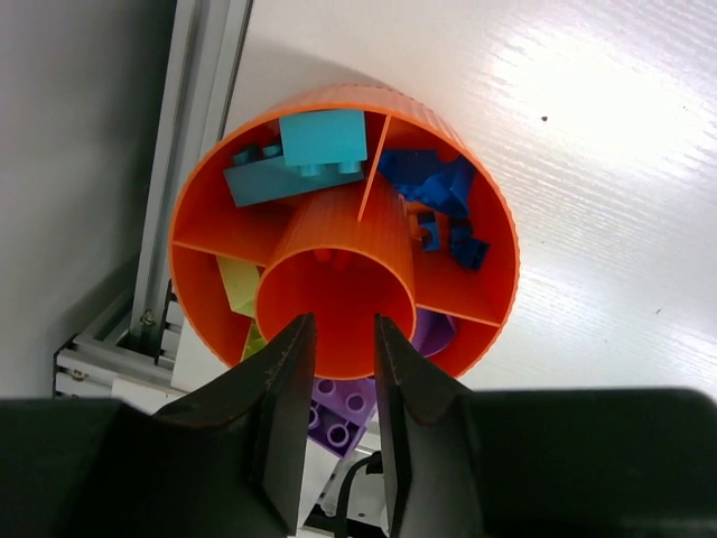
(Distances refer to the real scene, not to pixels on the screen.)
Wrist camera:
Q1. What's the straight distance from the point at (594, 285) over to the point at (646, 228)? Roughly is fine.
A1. Approximately 47 mm

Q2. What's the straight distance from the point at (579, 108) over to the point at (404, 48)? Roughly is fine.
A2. Approximately 100 mm

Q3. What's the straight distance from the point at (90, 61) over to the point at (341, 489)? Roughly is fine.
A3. Approximately 363 mm

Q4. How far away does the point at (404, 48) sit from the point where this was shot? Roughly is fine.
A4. Approximately 226 mm

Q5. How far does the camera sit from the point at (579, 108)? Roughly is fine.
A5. Approximately 235 mm

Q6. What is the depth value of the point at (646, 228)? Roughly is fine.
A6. Approximately 265 mm

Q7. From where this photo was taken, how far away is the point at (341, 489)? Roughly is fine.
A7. Approximately 374 mm

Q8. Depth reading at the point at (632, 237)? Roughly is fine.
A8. Approximately 269 mm

